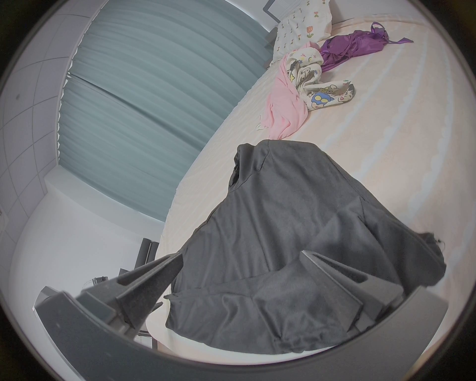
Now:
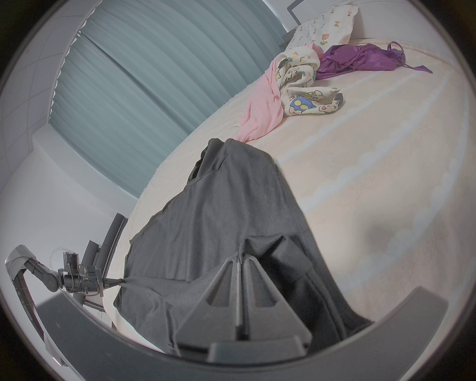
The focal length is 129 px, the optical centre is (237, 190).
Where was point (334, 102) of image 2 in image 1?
[349, 92]
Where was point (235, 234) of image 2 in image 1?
[309, 214]
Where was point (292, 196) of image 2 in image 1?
[345, 172]
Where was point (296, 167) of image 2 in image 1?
[338, 150]
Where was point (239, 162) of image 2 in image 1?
[286, 157]
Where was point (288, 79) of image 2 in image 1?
[302, 79]
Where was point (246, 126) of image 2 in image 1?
[276, 126]
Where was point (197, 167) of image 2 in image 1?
[236, 172]
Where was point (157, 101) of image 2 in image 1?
[163, 124]
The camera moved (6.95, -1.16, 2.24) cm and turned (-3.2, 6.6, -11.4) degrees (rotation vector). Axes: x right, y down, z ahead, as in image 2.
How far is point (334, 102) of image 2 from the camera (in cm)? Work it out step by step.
Same point in image 1: (349, 92)
Lens distortion: too large to triangulate
Depth by eye ≈ 14.3 cm
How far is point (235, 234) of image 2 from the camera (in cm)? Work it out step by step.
Same point in image 1: (309, 214)
Lens distortion: too large to triangulate
Depth by eye ≈ 14.1 cm
